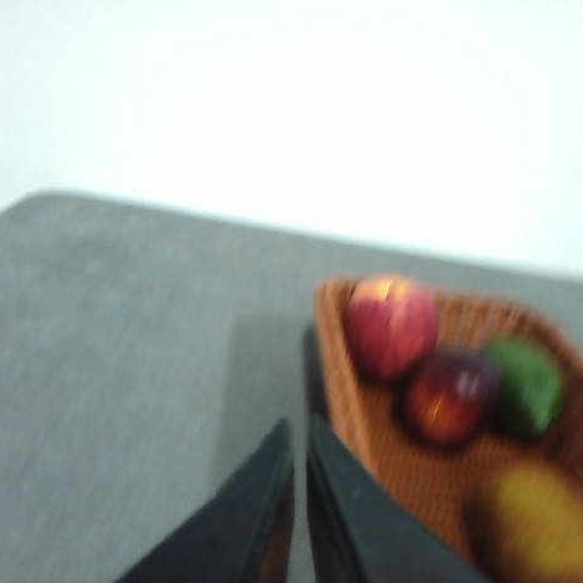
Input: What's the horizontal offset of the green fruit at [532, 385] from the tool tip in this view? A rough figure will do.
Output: 15 cm to the right, roughly.
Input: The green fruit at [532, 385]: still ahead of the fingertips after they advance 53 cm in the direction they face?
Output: no
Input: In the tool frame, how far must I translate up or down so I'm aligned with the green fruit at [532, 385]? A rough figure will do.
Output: You'd move 11 cm down.
